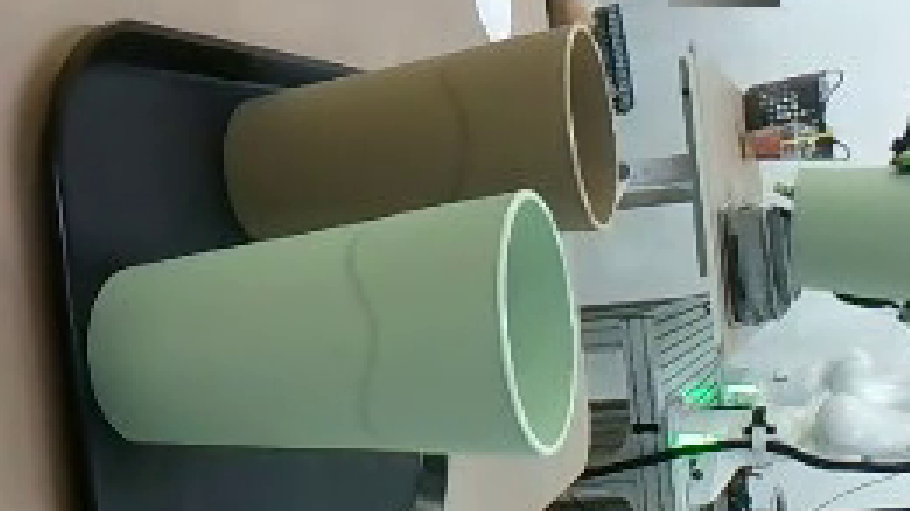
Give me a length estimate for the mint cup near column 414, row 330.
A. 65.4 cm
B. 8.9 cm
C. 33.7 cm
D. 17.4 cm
D
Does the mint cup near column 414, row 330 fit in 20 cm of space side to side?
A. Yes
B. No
A
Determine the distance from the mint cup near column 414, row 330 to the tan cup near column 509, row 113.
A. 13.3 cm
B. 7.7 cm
A
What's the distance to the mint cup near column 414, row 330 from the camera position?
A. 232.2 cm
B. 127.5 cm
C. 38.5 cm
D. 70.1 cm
C
